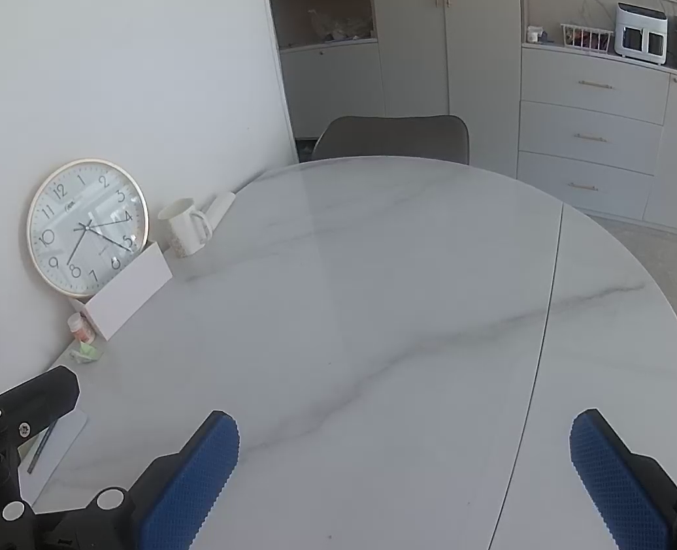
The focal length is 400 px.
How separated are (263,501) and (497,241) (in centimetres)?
53.8

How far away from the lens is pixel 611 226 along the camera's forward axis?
179.4 cm

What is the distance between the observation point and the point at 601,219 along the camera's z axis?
1835 millimetres

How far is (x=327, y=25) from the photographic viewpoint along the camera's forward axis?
79.42 inches

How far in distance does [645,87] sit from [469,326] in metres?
1.761

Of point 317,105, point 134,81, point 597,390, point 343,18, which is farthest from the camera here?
point 317,105

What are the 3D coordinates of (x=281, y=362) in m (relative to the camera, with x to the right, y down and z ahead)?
(-0.077, 0.114, 0.521)

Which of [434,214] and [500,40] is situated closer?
[434,214]

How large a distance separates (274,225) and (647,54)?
1.809 m

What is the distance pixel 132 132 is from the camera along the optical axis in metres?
0.662

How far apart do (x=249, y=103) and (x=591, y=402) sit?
0.940m

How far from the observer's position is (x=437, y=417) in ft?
1.351

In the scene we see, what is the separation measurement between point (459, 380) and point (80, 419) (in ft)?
1.788

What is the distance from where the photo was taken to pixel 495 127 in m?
1.843

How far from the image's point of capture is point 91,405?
509mm

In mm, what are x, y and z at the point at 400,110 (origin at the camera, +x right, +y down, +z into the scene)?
(311, -891, 2028)

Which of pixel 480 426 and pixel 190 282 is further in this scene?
pixel 190 282

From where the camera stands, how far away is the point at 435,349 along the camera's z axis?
0.490 m

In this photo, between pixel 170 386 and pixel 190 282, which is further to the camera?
pixel 190 282

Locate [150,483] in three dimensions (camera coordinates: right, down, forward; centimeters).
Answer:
(-5.0, 5.1, 8.4)

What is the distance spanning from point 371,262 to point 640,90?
172.6 centimetres

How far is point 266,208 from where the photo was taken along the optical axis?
880mm

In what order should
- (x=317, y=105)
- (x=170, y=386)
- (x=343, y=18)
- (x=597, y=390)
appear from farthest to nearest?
1. (x=317, y=105)
2. (x=343, y=18)
3. (x=170, y=386)
4. (x=597, y=390)
